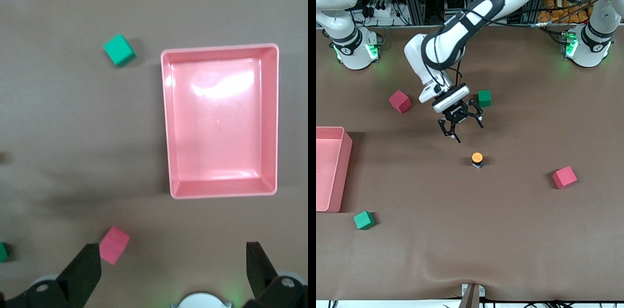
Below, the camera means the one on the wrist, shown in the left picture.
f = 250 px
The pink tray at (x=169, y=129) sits 0.429 m from the gripper's fingertips.
